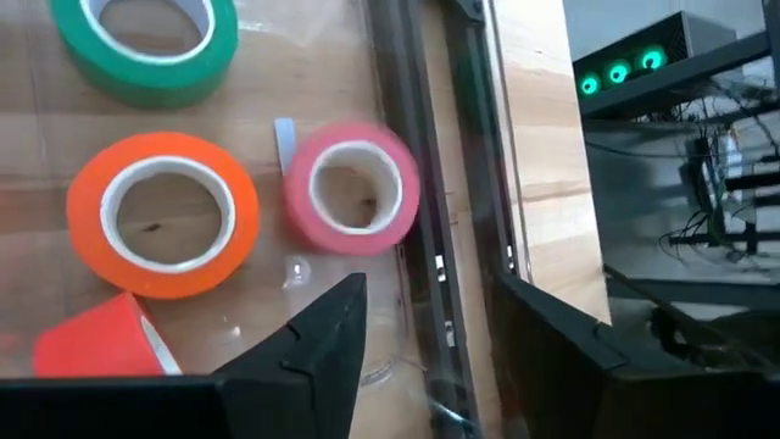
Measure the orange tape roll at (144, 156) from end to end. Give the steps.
Physical span ≈ 6.0 cm
Opposite edges: (163, 133), (163, 298)
Span in the image = 298 - 133 = 165 px
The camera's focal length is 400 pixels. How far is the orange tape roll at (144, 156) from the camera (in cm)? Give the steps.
Depth = focal length * physical span / span in the image = 400 * 6.0 / 165 = 14.5 cm
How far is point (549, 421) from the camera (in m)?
0.076
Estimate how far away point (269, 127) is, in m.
0.193
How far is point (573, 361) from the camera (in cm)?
6.6
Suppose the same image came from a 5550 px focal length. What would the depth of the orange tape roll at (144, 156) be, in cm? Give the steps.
Depth = focal length * physical span / span in the image = 5550 * 6.0 / 165 = 201.8 cm
